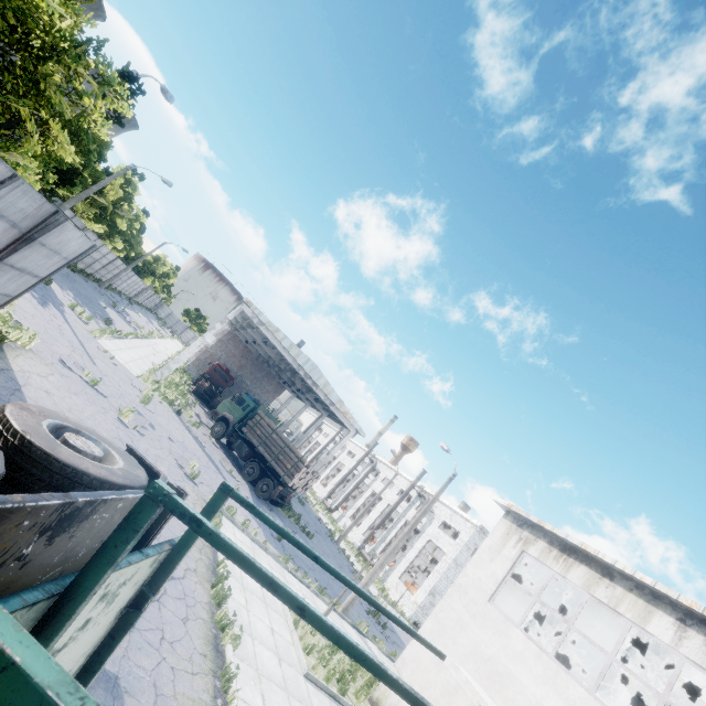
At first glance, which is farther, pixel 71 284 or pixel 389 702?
pixel 71 284

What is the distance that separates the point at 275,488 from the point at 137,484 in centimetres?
2051

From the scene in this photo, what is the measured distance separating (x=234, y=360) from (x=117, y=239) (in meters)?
20.4

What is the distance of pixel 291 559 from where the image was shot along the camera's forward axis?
17266 millimetres

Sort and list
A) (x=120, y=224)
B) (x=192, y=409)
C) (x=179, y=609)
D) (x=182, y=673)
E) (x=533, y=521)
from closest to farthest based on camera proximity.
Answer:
1. (x=182, y=673)
2. (x=179, y=609)
3. (x=533, y=521)
4. (x=192, y=409)
5. (x=120, y=224)

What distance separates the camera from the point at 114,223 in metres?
35.1

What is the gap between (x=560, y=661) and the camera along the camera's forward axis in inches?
595

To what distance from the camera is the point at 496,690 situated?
9781 mm

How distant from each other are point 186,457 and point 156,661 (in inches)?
448

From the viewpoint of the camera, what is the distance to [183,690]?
232 inches

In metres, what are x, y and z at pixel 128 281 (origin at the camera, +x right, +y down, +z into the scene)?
(-33.98, -10.77, 53.44)

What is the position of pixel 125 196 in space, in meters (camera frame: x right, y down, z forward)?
(-21.30, -14.59, 33.00)

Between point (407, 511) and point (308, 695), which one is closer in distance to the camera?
point (308, 695)

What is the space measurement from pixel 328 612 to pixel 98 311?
27.3 meters

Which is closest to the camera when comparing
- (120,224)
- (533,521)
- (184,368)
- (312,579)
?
(533,521)

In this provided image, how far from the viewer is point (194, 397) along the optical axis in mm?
33438

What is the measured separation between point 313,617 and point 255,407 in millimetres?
24992

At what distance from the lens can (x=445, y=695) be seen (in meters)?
10.4

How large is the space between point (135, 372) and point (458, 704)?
21.6 meters

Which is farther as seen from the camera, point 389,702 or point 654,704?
point 654,704

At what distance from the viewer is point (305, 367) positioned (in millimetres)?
26734

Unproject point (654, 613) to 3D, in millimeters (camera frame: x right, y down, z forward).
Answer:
(7692, 6652, 9000)

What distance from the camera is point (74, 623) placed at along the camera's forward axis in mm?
2344
